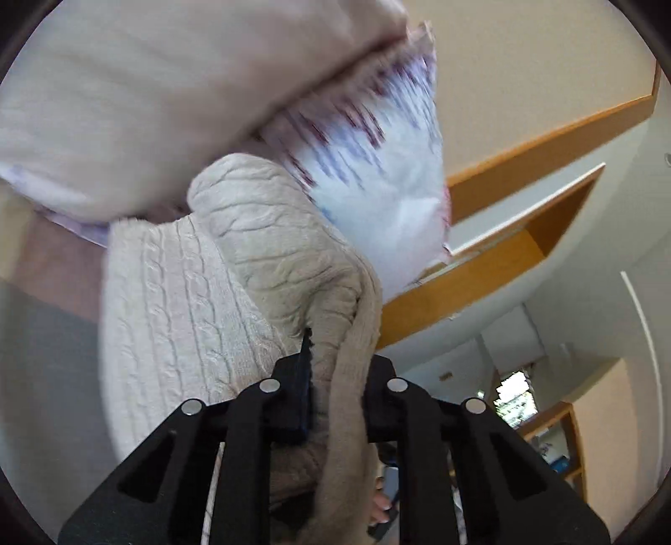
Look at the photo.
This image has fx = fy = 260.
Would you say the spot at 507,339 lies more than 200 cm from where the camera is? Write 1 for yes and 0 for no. 1
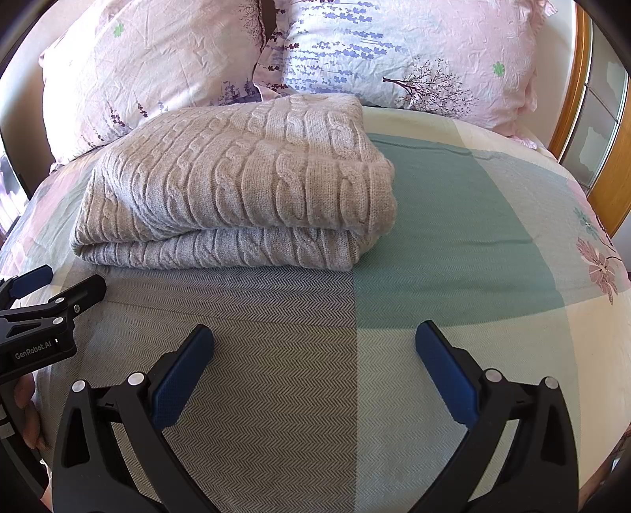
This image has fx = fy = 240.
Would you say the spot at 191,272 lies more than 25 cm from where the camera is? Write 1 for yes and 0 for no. 0
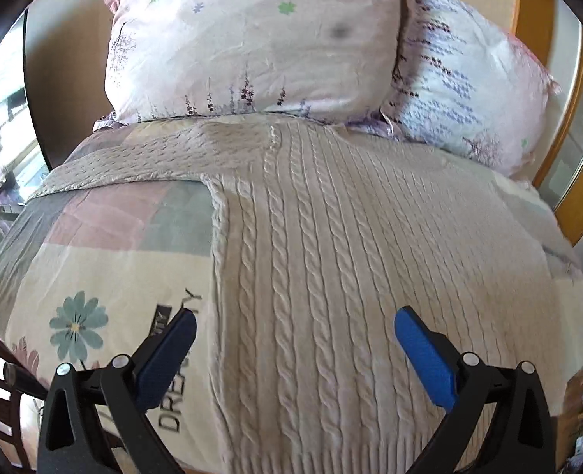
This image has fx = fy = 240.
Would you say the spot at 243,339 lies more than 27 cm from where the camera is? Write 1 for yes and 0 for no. 0
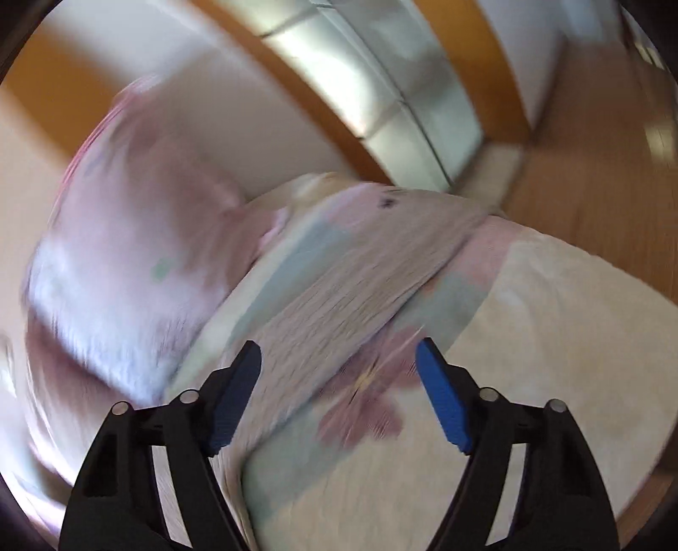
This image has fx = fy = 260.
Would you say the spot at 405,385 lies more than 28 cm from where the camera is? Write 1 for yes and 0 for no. 0
